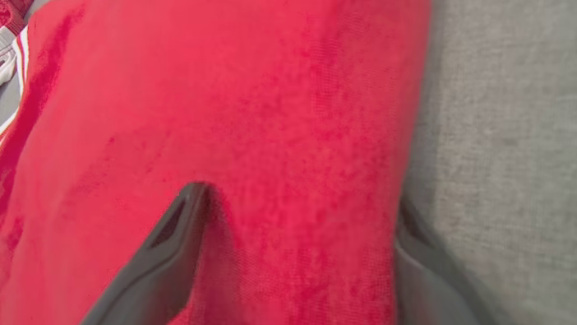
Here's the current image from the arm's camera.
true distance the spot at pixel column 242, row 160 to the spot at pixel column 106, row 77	7.7 centimetres.
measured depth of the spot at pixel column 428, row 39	9.1 centimetres.
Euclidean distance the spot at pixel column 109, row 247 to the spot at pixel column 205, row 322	4.5 centimetres.
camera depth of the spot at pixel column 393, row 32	8.9 centimetres.
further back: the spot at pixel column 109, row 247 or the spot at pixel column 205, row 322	The spot at pixel column 109, row 247.
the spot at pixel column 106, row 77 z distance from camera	14.6 centimetres.
